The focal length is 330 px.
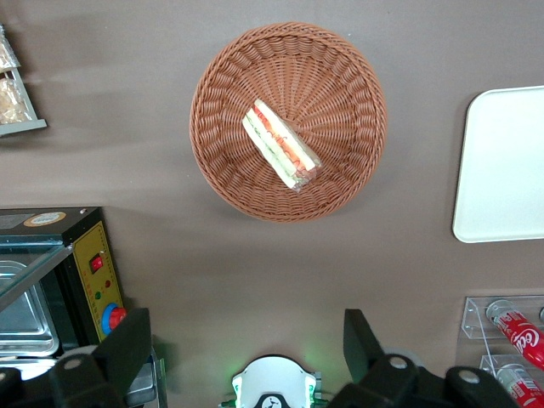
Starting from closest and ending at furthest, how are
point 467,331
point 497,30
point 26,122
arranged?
1. point 497,30
2. point 26,122
3. point 467,331

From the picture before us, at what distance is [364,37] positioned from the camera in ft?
1.611

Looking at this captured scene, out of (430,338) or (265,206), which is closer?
(265,206)

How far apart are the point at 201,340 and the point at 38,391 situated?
0.668 meters

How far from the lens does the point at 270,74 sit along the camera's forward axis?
0.507 m

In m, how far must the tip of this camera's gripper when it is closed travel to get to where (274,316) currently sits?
0.553

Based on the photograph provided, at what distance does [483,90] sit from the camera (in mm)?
513

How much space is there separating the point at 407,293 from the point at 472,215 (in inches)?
7.61

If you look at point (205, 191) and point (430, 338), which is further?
point (430, 338)

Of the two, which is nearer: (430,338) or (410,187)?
(410,187)

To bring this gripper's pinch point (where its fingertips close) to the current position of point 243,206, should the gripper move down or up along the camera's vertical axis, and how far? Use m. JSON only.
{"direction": "up", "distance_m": 0.056}

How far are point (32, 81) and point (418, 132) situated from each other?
63.1 centimetres

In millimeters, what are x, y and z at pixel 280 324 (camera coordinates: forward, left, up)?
(694, -12, -244)

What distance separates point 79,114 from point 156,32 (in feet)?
0.621

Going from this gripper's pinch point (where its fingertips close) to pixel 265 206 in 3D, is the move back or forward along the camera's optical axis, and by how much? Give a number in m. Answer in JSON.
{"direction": "forward", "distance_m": 0.393}

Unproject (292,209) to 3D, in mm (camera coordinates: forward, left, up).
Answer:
(556, -31, -2)

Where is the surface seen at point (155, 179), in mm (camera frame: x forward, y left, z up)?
(585, 212, 51)

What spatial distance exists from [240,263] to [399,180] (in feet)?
1.092

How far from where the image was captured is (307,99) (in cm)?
51.6

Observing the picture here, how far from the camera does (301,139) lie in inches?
21.01

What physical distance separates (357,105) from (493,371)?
0.575 meters

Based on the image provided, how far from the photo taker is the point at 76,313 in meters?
0.542

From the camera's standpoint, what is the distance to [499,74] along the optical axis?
503 mm

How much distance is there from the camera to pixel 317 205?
551mm

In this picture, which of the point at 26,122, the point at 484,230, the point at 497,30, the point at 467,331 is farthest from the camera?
the point at 467,331

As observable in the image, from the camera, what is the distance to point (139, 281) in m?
0.666

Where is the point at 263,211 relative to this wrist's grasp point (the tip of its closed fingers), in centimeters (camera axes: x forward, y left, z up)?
(38.7, 0.7, 4.8)
